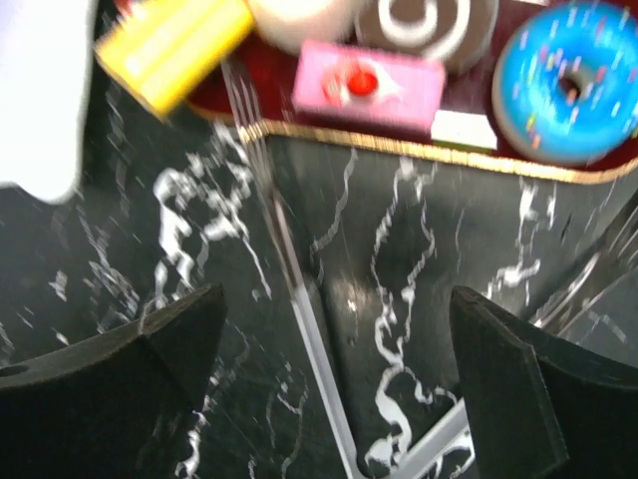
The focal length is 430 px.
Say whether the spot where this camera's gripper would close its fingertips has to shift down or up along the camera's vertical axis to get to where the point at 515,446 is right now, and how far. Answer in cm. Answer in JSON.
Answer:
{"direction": "down", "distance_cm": 2.4}

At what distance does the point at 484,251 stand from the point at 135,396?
0.185 m

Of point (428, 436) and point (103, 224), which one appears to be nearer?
point (428, 436)

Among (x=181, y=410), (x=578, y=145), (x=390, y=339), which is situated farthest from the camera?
(x=390, y=339)

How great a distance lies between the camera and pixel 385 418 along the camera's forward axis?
9.79 inches

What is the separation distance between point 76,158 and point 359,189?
0.152 m

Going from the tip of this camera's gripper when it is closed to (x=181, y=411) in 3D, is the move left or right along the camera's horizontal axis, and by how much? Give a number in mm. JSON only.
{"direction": "left", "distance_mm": 41}

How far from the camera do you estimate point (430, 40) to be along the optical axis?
0.596ft

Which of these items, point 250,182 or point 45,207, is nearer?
point 250,182

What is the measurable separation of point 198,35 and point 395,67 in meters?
0.089

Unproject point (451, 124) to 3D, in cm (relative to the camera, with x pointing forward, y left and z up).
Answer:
(21.4, -6.7, 5.8)

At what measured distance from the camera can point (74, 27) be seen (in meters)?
0.239

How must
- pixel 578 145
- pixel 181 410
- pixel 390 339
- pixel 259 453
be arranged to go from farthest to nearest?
pixel 259 453
pixel 390 339
pixel 578 145
pixel 181 410

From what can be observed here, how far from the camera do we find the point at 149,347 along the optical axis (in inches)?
3.83

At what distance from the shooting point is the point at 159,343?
10.2 cm

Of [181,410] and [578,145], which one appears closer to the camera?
[181,410]

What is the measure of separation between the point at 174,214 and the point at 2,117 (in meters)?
0.112

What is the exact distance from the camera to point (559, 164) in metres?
0.192

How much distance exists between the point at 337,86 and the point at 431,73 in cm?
4.1

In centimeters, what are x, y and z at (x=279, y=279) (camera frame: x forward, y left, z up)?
(25.1, 2.2, -2.3)

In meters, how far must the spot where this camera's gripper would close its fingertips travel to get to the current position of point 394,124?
0.090

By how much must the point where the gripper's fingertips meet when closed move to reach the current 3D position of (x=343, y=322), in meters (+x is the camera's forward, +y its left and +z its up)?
(0.097, -0.009, -0.028)

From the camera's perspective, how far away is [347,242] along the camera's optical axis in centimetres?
24.0

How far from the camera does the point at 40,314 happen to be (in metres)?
0.287

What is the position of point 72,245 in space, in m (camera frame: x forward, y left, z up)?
(0.276, 0.149, -0.004)

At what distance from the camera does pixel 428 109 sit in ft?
0.613

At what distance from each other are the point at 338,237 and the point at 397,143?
62mm
